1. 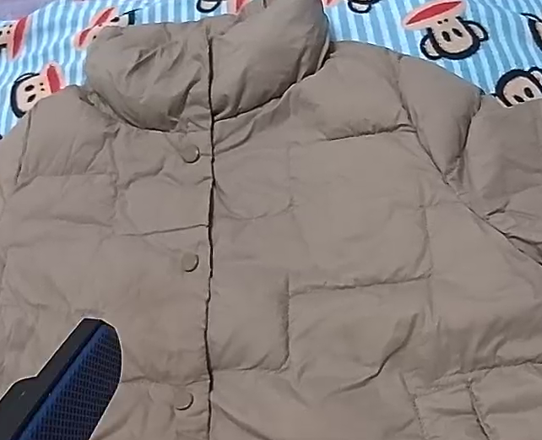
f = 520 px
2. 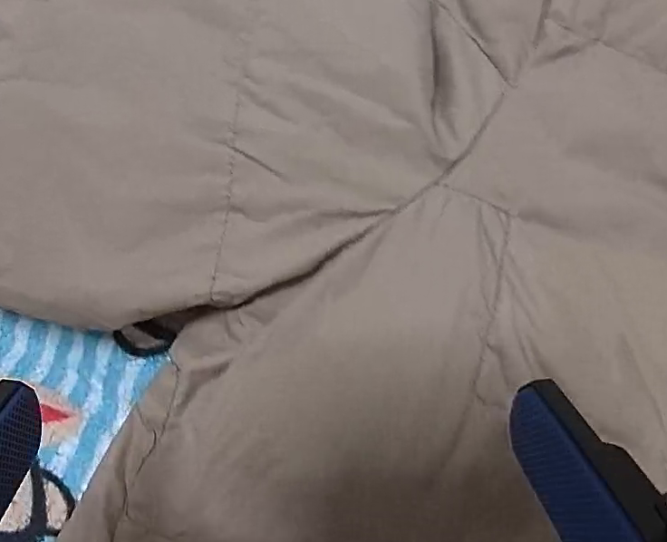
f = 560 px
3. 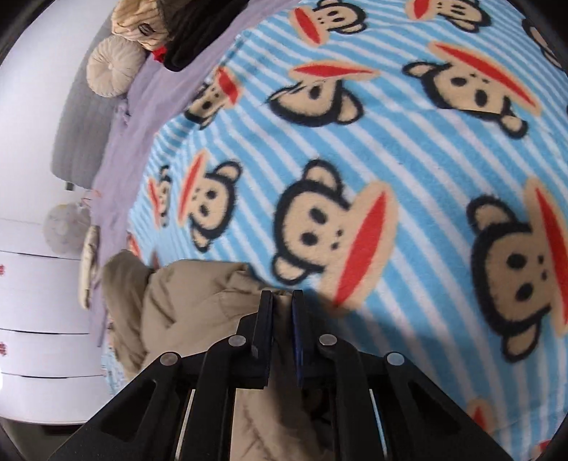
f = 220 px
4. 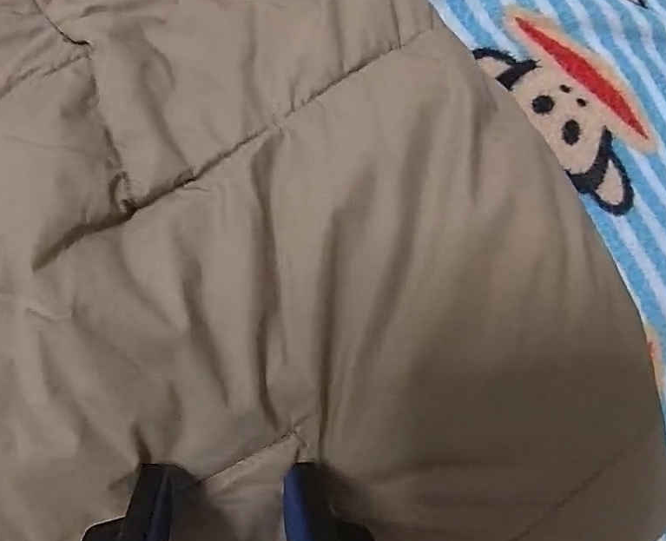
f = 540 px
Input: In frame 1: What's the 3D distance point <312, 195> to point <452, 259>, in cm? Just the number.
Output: 11.8
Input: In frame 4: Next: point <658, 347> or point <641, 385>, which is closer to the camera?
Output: point <641, 385>
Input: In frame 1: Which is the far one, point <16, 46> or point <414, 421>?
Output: point <16, 46>
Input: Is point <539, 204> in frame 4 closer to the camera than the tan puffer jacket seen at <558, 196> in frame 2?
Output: yes
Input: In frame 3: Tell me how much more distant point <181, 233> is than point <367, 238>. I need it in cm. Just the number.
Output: 9.2
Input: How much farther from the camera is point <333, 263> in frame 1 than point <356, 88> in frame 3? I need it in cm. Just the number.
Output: 24.5
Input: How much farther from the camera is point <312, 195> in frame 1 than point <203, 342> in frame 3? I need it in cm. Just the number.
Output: 27.0
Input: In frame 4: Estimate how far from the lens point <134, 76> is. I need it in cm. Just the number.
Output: 12.0
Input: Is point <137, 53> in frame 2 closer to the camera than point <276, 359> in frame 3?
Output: no
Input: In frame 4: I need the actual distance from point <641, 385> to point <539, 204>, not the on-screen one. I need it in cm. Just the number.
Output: 5.2
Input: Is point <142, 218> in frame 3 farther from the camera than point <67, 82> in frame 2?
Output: yes
